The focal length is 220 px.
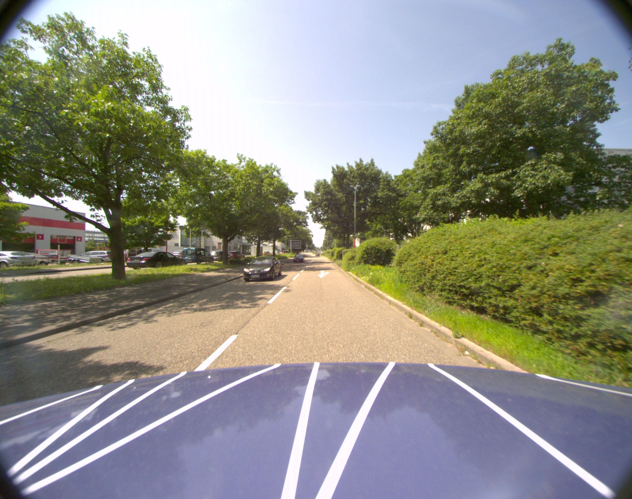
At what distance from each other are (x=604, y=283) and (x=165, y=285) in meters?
13.2

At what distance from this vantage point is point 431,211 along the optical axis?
22.3 m

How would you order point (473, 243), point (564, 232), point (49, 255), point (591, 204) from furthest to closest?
point (49, 255), point (591, 204), point (473, 243), point (564, 232)

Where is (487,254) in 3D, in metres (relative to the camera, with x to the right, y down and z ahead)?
(3.28, 0.05, 4.27)

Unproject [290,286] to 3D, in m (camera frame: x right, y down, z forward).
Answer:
(-1.31, 1.70, 10.82)

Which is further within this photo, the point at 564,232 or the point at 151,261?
the point at 151,261

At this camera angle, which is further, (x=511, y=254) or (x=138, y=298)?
(x=138, y=298)

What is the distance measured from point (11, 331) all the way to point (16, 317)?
1267 mm

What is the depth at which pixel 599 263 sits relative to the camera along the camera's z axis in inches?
102

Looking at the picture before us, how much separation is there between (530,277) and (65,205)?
51.0 ft

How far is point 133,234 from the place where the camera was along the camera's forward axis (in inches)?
1015

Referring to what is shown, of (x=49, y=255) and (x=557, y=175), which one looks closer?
(x=557, y=175)

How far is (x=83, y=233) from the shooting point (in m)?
32.8

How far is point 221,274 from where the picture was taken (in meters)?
15.6

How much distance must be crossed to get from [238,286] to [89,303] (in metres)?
5.39

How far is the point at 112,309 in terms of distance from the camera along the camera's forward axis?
6563 mm

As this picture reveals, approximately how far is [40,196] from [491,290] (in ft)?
49.0

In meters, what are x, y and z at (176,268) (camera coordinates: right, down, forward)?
(-10.69, 1.28, 16.82)

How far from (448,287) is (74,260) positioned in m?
31.5

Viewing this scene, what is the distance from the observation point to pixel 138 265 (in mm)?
15787

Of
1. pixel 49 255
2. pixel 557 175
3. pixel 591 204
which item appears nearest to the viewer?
pixel 557 175

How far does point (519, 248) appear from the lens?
3809mm

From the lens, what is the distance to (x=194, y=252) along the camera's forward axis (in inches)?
865
